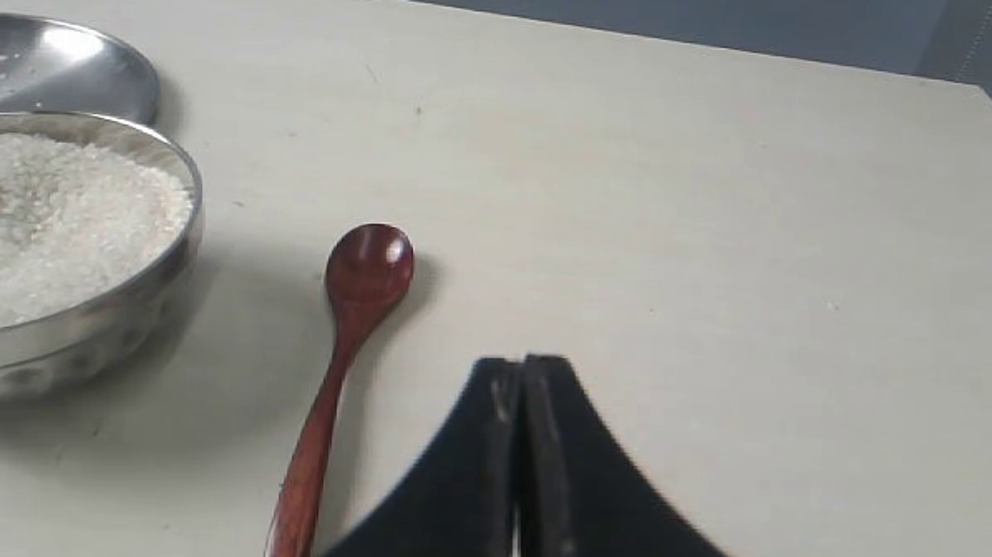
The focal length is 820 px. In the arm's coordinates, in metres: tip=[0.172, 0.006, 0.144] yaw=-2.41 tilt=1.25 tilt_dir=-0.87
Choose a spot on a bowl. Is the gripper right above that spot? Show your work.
Bowl: pixel (57, 350)
Spot straight below the gripper: below the image
Gap right in the image ≈ -0.140 m
Gap up in the image ≈ 0.106 m
Image right, in the arm's axes = (cos(yaw), sin(yaw)) = (cos(-2.41), sin(-2.41)) = (-0.744, -0.668)
Image up, in the arm's axes = (-sin(yaw), cos(yaw)) = (0.668, -0.744)
Move = gap right × image right + gap up × image up = -0.140 × (-0.744, -0.668) + 0.106 × (0.668, -0.744) = (0.175, 0.015) m
New position = tip + move = (0.172, 0.006) + (0.175, 0.015) = (0.347, 0.021) m
Length of the move = √(0.175² + 0.015²) = 0.176 m
Lined up (within 0.02 m)? 0.176 ≥ 0.02, so no
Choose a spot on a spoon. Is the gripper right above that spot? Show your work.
Spoon: pixel (370, 262)
Spot straight below the gripper: below the image
Gap right in the image ≈ -0.053 m
Gap up in the image ≈ 0.202 m
Image right, in the arm's axes = (cos(yaw), sin(yaw)) = (cos(-2.41), sin(-2.41)) = (-0.744, -0.668)
Image up, in the arm's axes = (-sin(yaw), cos(yaw)) = (0.668, -0.744)
Move = gap right × image right + gap up × image up = -0.053 × (-0.744, -0.668) + 0.202 × (0.668, -0.744) = (0.174, -0.115) m
New position = tip + move = (0.172, 0.006) + (0.174, -0.115) = (0.346, -0.109) m
Length of the move = √(0.174² + (-0.115)²) = 0.209 m
Lined up (within 0.02 m)? 0.209 ≥ 0.02, so no
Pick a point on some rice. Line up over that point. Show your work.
Rice: pixel (90, 214)
Spot straight below the gripper: below the image
Gap right in the image ≈ -0.161 m
Gap up in the image ≈ 0.181 m
Image right, in the arm's axes = (cos(yaw), sin(yaw)) = (cos(-2.41), sin(-2.41)) = (-0.744, -0.668)
Image up, in the arm's axes = (-sin(yaw), cos(yaw)) = (0.668, -0.744)
Move = gap right × image right + gap up × image up = -0.161 × (-0.744, -0.668) + 0.181 × (0.668, -0.744) = (0.241, -0.027) m
New position = tip + move = (0.172, 0.006) + (0.241, -0.027) = (0.413, -0.021) m
Length of the move = √(0.241² + (-0.027)²) = 0.243 m
Already lined up (within 0.02 m)? 0.243 ≥ 0.02, so no
